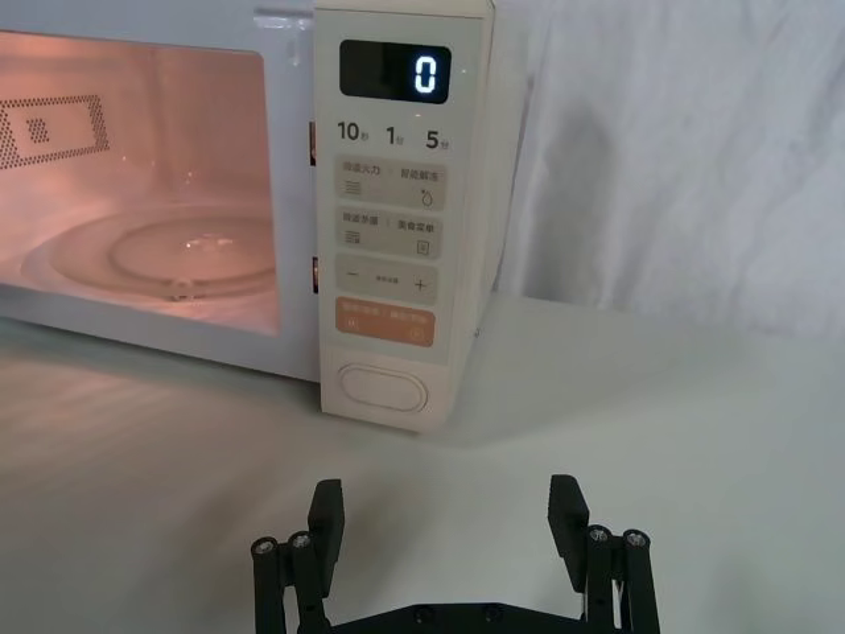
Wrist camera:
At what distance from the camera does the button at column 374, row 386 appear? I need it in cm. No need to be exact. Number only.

32

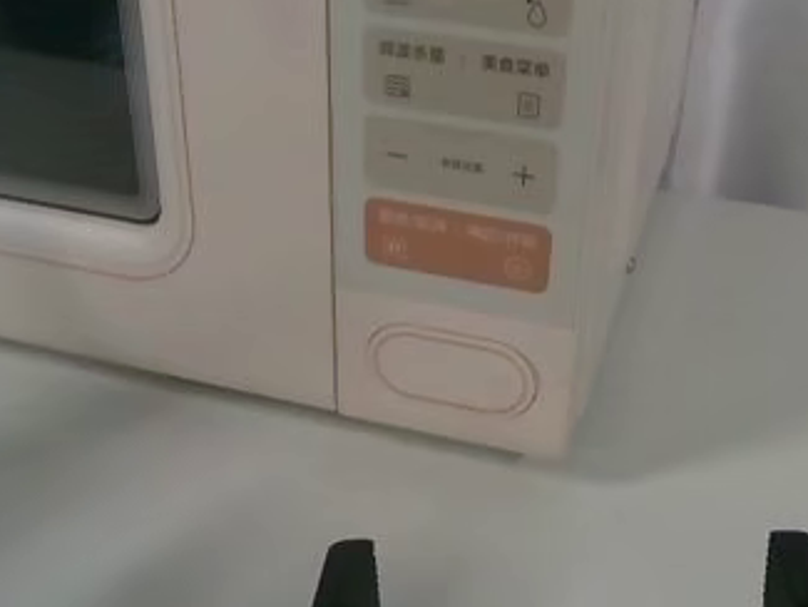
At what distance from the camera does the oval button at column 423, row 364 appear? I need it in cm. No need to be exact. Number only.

32

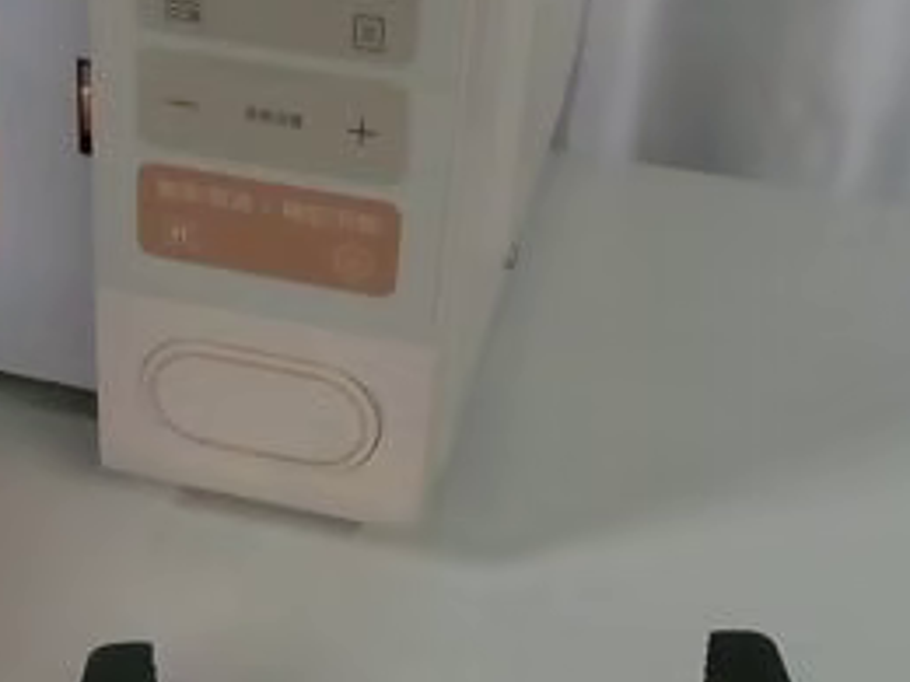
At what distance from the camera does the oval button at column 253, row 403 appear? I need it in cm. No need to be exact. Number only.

32

